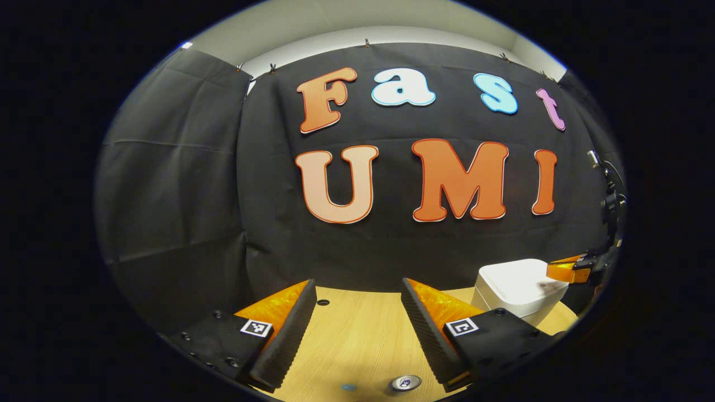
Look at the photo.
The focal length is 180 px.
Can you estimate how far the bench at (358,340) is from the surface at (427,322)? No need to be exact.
18 in
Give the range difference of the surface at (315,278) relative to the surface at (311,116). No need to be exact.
4 in
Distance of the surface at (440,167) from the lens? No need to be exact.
20 in
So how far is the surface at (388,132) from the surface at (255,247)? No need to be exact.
29 in
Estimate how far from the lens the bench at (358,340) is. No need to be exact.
14 in
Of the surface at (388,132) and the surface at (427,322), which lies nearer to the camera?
the surface at (427,322)
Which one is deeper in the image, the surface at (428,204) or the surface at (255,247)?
the surface at (255,247)
